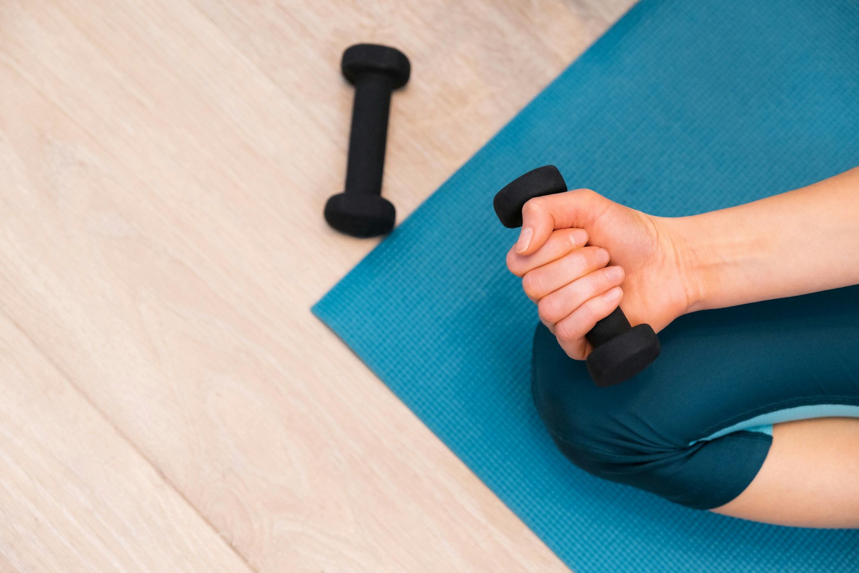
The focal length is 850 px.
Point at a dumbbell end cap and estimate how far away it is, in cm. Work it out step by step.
Location: (622, 355)
Edge pixels: (591, 376), (655, 335)
Span in pixels = sqrt((655 - 591)^2 + (376 - 335)^2) = 76 px
Actual span ≈ 4.8 cm
Distance = focal length * actual span / span in pixels = 850 * 4.8 / 76 = 53.7 cm
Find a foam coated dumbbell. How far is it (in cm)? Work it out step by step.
Location: (611, 329)
Edge pixels: (519, 177), (634, 375)
Span in pixels = sqrt((634 - 519)^2 + (375 - 177)^2) = 229 px
Actual span ≈ 14.8 cm
Distance = focal length * actual span / span in pixels = 850 * 14.8 / 229 = 54.9 cm
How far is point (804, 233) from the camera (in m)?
0.592
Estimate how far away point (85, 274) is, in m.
0.734
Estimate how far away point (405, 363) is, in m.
0.737
